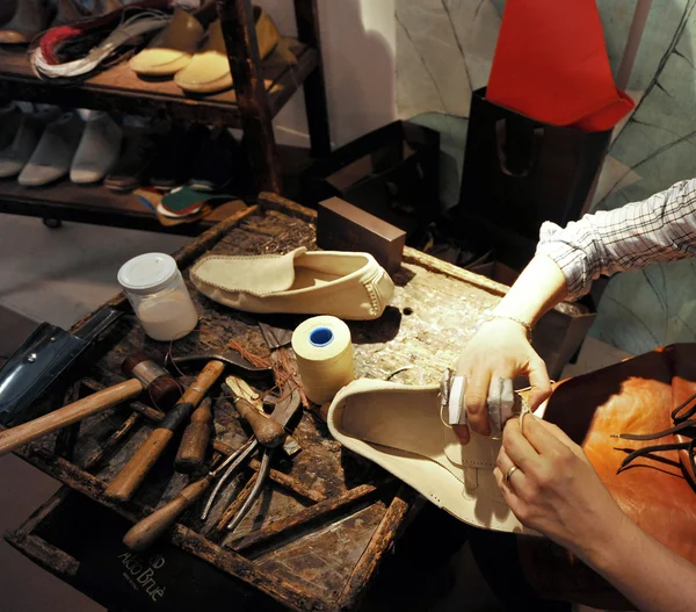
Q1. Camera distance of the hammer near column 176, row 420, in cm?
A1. 87.0 cm

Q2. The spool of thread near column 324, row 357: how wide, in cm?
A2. 6.5 cm

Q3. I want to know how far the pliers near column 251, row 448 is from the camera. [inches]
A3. 34.1 in

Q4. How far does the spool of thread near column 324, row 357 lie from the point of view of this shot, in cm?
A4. 85.6 cm

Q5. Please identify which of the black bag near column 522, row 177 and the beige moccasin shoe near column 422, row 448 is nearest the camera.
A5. the beige moccasin shoe

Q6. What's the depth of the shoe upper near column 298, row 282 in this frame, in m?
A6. 1.029 m

